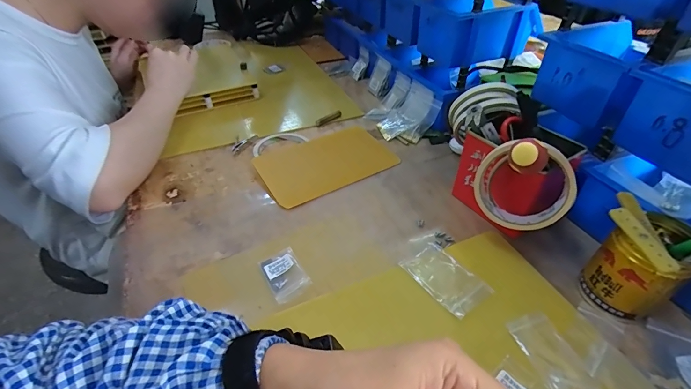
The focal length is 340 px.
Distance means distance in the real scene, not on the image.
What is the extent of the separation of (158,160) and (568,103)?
0.560 meters

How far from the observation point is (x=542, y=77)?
1.365 ft

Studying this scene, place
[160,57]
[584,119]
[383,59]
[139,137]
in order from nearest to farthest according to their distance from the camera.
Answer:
[584,119] < [139,137] < [160,57] < [383,59]

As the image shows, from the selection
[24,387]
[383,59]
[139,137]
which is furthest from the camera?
[383,59]

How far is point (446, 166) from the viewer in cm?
51.3

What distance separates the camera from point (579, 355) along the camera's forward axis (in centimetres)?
29.5

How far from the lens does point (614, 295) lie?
1.038ft

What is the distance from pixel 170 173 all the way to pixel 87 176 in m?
0.118

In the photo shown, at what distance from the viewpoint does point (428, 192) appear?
18.62 inches

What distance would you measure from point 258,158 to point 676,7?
1.589 feet

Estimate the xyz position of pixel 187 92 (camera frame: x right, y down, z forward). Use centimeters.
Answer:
(-28.3, -18.3, 61.0)

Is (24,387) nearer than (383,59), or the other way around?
(24,387)

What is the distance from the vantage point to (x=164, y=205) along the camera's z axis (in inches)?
17.97

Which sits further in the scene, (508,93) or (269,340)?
(508,93)

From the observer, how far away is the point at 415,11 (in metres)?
0.560

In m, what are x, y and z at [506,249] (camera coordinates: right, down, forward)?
(0.185, 0.063, 0.391)

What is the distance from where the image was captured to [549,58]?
0.400 metres

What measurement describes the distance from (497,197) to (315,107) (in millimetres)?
503

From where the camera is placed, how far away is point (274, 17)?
0.945 metres

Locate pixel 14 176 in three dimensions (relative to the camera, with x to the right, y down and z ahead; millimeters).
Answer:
(-507, -27, 521)

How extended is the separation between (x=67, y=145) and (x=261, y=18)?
70.4cm

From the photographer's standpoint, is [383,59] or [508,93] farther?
[383,59]

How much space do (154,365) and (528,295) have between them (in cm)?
33.1
